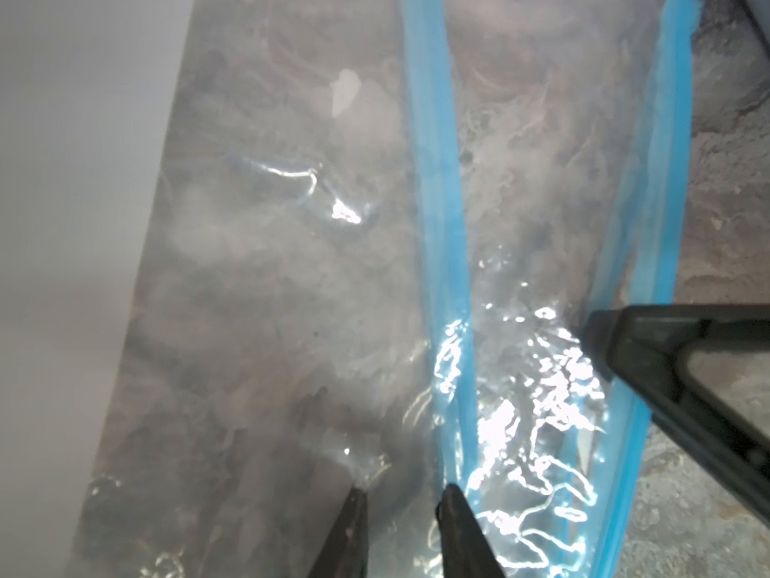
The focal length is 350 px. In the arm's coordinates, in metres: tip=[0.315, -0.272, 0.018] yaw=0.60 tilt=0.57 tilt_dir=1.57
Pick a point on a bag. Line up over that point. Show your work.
Bag: pixel (293, 255)
Where the gripper would land: (399, 490)
Error right in the image ≈ -0.029 m
Error up in the image ≈ 0.061 m
Image right, in the arm's axes = (cos(yaw), sin(yaw)) = (cos(0.60), sin(0.60)) = (0.825, 0.565)
Image up, in the arm's axes = (-sin(yaw), cos(yaw)) = (-0.565, 0.825)
Move = error right × image right + error up × image up = -0.029 × (0.825, 0.565) + 0.061 × (-0.565, 0.825) = (-0.058, 0.034) m
New position = tip + move = (0.315, -0.272) + (-0.058, 0.034) = (0.257, -0.238) m
Distance to move = √((-0.058)² + 0.034²) = 0.067 m
Lined up already (within 0.02 m)? 0.067 ≥ 0.02, so no
